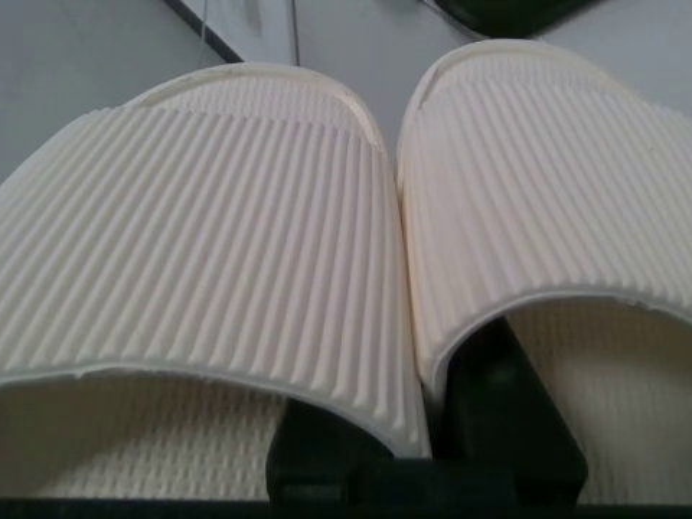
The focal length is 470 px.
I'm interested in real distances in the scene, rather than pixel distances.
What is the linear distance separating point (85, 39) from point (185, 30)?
306 mm

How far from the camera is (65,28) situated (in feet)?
4.78

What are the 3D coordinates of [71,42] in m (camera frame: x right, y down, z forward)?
(-0.831, -0.658, 1.434)

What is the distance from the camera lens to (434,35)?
30.4cm

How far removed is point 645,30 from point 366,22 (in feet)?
0.61

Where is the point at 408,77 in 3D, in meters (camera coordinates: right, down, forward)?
(0.047, -0.137, 0.349)

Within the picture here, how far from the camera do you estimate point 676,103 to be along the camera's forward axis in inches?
9.23

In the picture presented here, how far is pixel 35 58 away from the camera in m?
1.42

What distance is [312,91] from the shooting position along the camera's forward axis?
17.3 centimetres

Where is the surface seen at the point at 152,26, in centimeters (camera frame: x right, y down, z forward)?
(-59.1, -71.0, 143.5)

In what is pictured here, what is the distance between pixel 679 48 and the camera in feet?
0.82

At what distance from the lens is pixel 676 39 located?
0.26m

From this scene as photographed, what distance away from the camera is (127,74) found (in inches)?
53.86

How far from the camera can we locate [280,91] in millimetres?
172
